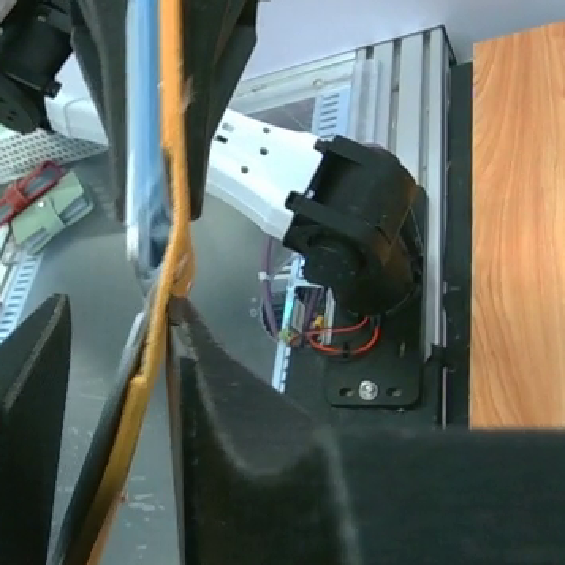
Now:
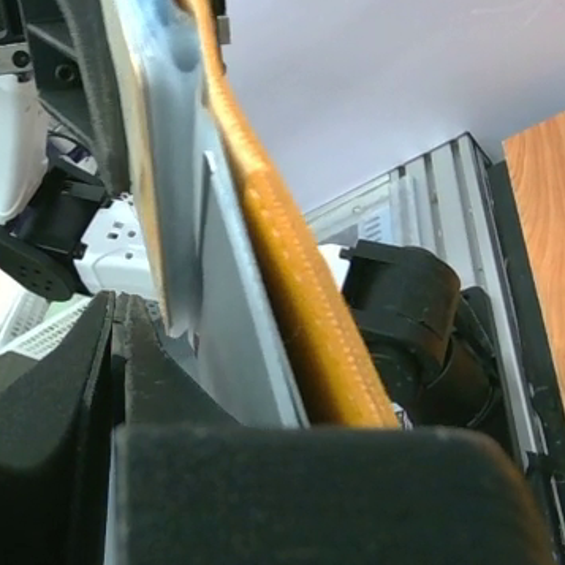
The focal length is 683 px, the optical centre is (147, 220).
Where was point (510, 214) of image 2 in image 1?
[464, 119]
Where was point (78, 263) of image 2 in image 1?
[48, 101]
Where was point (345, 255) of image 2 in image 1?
[320, 147]
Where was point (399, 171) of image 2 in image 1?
[367, 51]
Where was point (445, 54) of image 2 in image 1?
out of view
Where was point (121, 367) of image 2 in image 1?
on the gripper
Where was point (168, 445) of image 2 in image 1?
on the gripper
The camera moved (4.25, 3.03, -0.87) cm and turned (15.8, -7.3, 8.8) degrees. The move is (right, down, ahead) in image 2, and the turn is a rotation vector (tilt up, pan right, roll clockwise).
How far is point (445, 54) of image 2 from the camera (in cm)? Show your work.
Same point in image 1: out of view, so can't triangulate
Estimated depth ~ 64.1 cm
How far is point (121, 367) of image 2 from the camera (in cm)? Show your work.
Same point in image 1: it moves with the camera, so can't triangulate
Estimated depth ~ 10.0 cm
